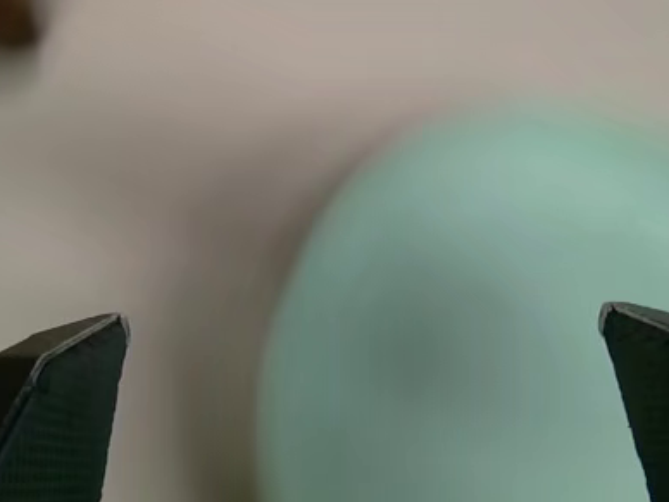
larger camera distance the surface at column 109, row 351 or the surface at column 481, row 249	The surface at column 481, row 249
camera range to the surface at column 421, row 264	19.2cm
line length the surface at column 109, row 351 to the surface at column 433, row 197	13.0cm
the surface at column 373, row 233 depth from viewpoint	19.5cm
